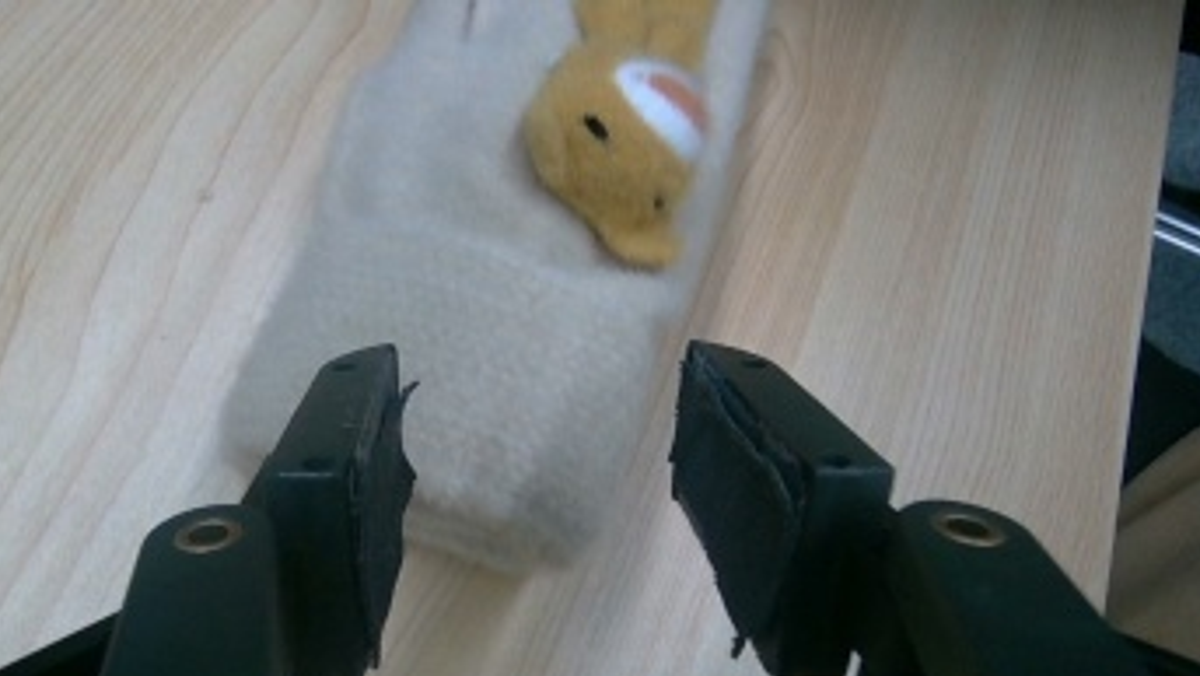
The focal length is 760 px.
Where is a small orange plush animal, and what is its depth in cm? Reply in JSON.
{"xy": [617, 127], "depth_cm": 14.2}
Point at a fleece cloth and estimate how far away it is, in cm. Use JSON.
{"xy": [449, 267], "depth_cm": 15.6}
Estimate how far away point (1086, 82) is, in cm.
23.0
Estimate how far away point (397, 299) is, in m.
0.157
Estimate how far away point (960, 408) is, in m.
0.186
